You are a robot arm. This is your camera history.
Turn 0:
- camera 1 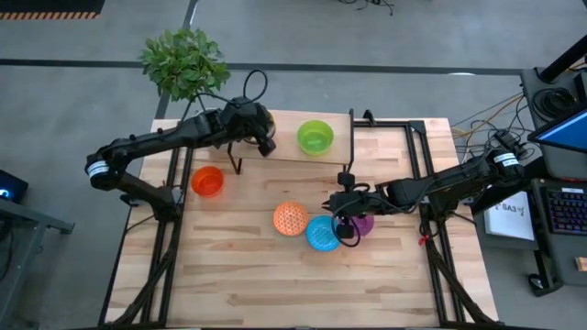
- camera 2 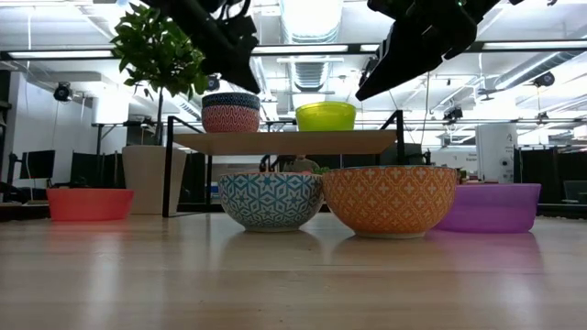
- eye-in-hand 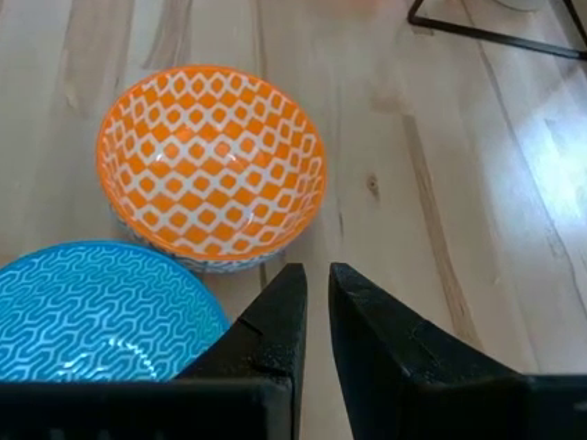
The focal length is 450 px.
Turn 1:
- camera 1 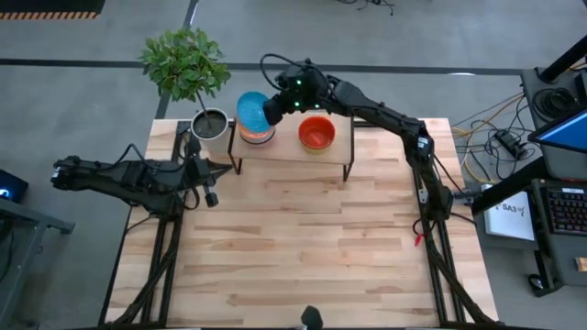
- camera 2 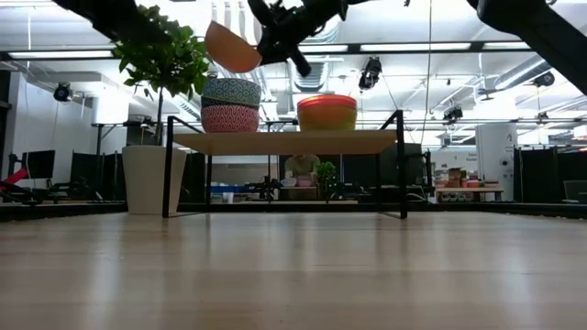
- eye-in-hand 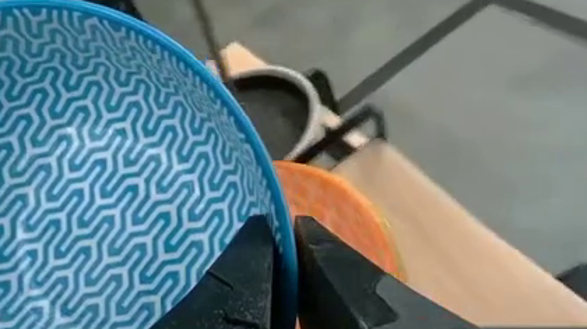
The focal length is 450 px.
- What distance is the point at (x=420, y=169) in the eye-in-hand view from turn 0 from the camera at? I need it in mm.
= 334
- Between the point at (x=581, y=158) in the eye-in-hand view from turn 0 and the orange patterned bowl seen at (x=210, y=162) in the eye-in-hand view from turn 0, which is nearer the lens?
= orange patterned bowl seen at (x=210, y=162) in the eye-in-hand view from turn 0
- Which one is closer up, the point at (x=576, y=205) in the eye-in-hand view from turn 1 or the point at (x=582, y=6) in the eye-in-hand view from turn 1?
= point at (x=576, y=205) in the eye-in-hand view from turn 1
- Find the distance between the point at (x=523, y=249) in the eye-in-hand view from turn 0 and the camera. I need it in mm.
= 324
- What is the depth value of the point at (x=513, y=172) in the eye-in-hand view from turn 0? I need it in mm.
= 358
